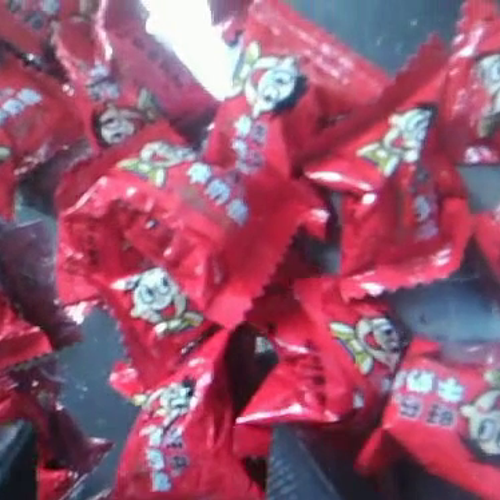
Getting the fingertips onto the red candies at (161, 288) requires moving 0.1 centimeters right, 2.7 centimeters up and 2.1 centimeters forward.
